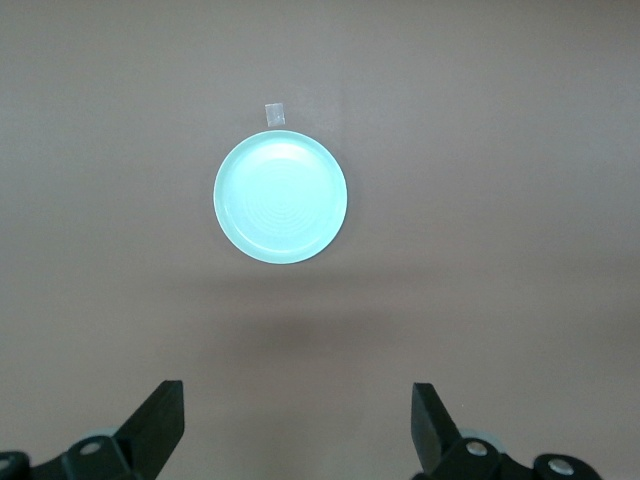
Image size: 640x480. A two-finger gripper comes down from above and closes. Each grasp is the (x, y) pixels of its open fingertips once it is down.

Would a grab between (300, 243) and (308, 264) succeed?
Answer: Yes

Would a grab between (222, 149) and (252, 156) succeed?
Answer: No

